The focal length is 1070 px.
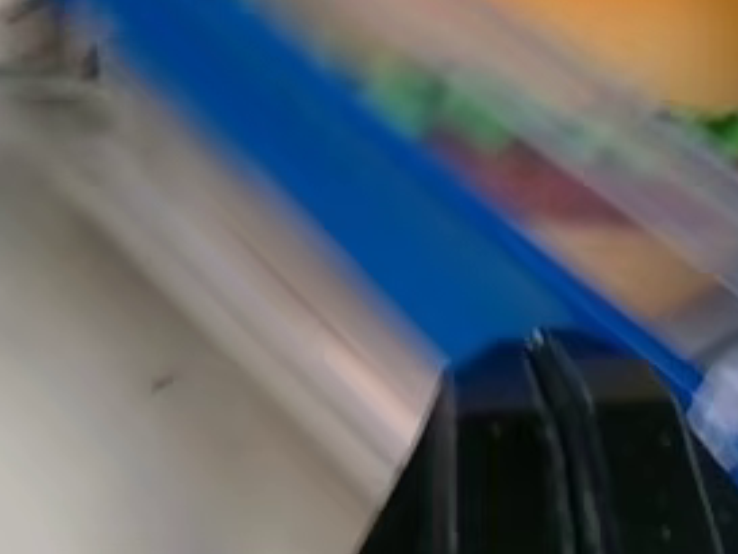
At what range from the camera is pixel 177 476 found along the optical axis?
0.197 metres

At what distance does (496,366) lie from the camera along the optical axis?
3.22 inches

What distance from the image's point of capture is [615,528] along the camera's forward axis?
6.2 cm

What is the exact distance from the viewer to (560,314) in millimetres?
118

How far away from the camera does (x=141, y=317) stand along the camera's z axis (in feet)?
0.740

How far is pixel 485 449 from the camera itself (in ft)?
0.227

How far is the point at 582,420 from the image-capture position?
71mm

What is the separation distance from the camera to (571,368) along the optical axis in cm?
7.8

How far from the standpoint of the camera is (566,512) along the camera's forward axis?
65 mm
